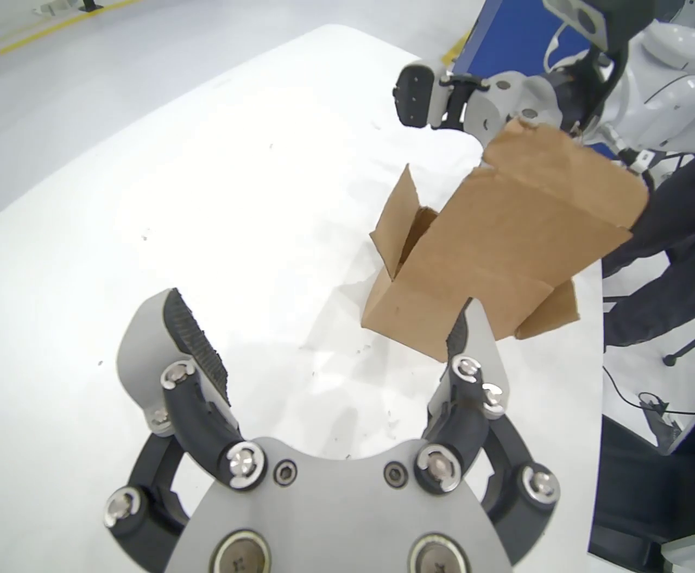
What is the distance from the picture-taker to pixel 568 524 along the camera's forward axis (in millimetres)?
188

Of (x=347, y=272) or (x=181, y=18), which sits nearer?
(x=347, y=272)

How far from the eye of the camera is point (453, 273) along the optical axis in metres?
0.15

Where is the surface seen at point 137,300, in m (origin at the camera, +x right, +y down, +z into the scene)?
(-0.161, 0.007, 0.203)

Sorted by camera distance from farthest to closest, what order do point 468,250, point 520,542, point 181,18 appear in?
1. point 181,18
2. point 468,250
3. point 520,542

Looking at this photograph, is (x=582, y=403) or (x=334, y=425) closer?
(x=334, y=425)

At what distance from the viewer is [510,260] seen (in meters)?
0.13

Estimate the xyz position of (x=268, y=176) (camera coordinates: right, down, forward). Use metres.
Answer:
(-0.077, -0.130, 0.288)

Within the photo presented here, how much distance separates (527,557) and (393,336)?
197 millimetres

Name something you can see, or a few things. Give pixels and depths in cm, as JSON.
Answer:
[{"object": "carton", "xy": [488, 244], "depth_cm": 13.0}]

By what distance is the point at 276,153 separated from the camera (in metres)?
0.31

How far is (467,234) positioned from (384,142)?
28.6 centimetres

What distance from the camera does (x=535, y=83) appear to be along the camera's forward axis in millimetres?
197

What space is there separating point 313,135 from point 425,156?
15.7 cm

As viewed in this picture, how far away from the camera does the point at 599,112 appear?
19.3cm

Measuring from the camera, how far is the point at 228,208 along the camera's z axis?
259 millimetres

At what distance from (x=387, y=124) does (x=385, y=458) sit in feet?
1.41

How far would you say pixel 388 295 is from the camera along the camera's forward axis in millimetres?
186
